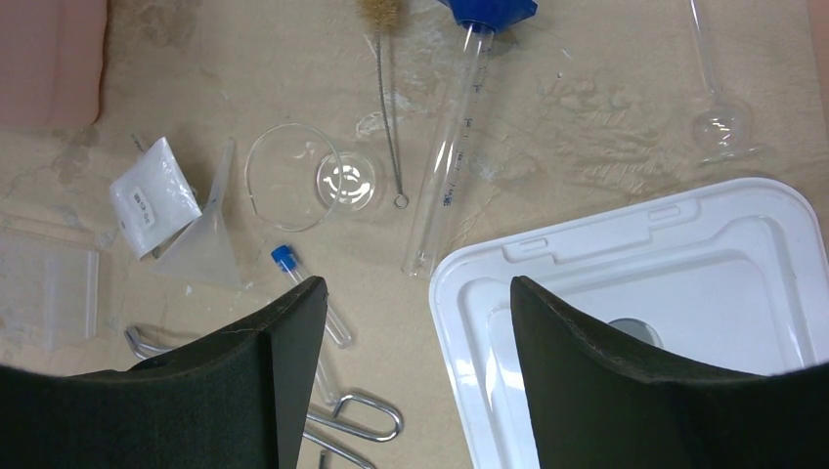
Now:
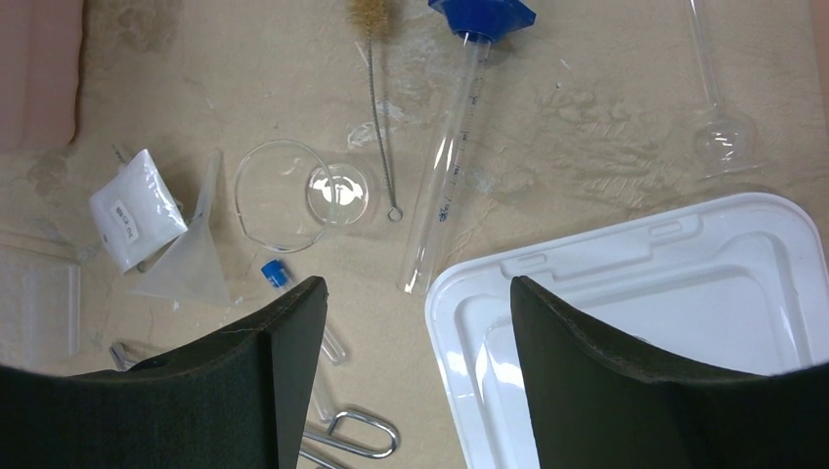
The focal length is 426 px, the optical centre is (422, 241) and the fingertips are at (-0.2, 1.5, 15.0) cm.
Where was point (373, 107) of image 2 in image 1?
[381, 97]
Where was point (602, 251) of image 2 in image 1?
[603, 235]
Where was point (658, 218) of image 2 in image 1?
[657, 203]
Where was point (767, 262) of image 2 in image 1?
[765, 245]
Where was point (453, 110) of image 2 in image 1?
[457, 100]
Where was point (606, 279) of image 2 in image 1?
[606, 263]
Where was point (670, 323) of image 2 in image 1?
[669, 307]
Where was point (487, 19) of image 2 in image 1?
[490, 9]
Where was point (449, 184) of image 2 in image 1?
[453, 170]
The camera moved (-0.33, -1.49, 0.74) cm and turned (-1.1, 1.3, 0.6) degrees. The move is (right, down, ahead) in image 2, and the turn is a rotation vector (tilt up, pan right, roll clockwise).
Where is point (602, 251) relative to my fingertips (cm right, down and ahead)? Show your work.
In image 1: (603, 235)
Lens distortion: small
Corrected for the turn = (603, 235) rotated by (1.1, -1.3, -0.6) degrees = (592, 225)
Parallax in y = 225 - 251 = -26 px
Pixels from centre = 225 - 241 = -16 px
Depth = (focal length × move down - pixels from centre × move ahead) / parallax = (426 × (-1.49) - (-16) × 0.74) / (-26) = (-634.74 - (-11.84)) / (-26) = -622.9 / (-26) = 24.0 cm
Right of the camera = (x - centre x) × depth / focal length = (602 - 422) × 24.0 / 426 = 10.1 cm
Down from the camera = (y - centre y) × depth / focal length = (251 - 241) × 24.0 / 426 = 0.6 cm
From the fingertips = (right, down, depth) - fingertips = (10.1, 0.6, 24.0) - (-0.2, 1.5, 15.0) = (10.3, -0.9, 9.0) cm
Between the fingers? no
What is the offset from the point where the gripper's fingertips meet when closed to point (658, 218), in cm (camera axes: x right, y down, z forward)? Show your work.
In image 1: (657, 203)
Lens distortion: small
Corrected for the turn = (657, 203) rotated by (1.1, -1.3, -0.6) degrees = (645, 193)
Parallax in y = 193 - 218 = -25 px
Pixels from centre = 193 - 241 = -48 px
Depth = (focal length × move down - pixels from centre × move ahead) / parallax = (426 × (-1.49) - (-48) × 0.74) / (-25) = (-634.74 - (-35.52)) / (-25) = -599.22 / (-25) = 24.0 cm
Right of the camera = (x - centre x) × depth / focal length = (658 - 422) × 24.0 / 426 = 13.3 cm
Down from the camera = (y - centre y) × depth / focal length = (218 - 241) × 24.0 / 426 = -1.3 cm
From the fingertips = (right, down, depth) - fingertips = (13.3, -1.3, 24.0) - (-0.2, 1.5, 15.0) = (13.5, -2.8, 9.0) cm
Between the fingers? no
